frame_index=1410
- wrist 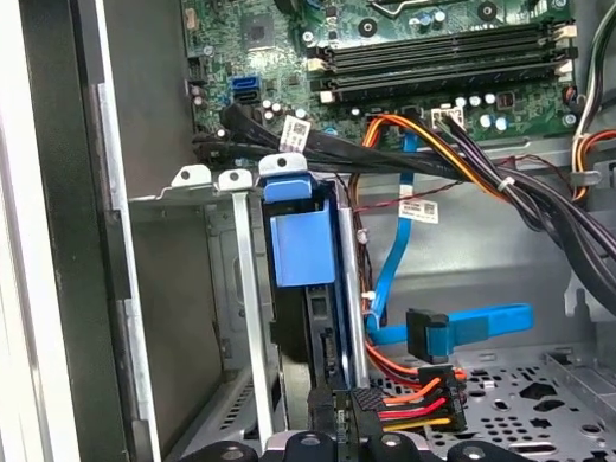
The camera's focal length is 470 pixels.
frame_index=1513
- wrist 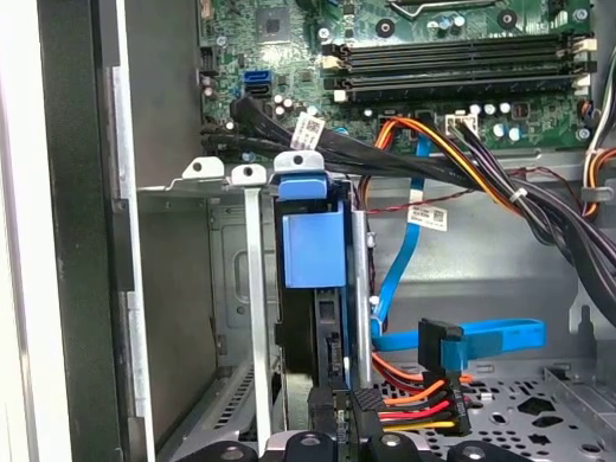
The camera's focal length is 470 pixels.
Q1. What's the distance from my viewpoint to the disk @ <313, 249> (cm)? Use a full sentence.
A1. As far as I can tell, the disk @ <313, 249> is 16.6 centimetres from the camera.

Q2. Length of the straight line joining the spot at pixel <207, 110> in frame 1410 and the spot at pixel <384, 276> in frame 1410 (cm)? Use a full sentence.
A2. The spot at pixel <384, 276> in frame 1410 lies at a distance from the spot at pixel <207, 110> in frame 1410 of about 16.0 centimetres.

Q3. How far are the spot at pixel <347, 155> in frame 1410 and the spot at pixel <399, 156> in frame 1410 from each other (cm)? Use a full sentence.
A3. The distance from the spot at pixel <347, 155> in frame 1410 to the spot at pixel <399, 156> in frame 1410 is 2.9 centimetres.

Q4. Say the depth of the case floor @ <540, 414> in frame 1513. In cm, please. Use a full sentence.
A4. Along the camera's viewing axis, the case floor @ <540, 414> in frame 1513 is 25.9 centimetres out.

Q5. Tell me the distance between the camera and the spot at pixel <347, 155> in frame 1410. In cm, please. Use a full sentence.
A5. The z-distance from the camera to the spot at pixel <347, 155> in frame 1410 is 24.2 centimetres.

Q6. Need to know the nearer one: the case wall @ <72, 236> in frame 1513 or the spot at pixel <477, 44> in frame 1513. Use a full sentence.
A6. Of the case wall @ <72, 236> in frame 1513 and the spot at pixel <477, 44> in frame 1513, the one in front from the camera's view is the case wall @ <72, 236> in frame 1513.

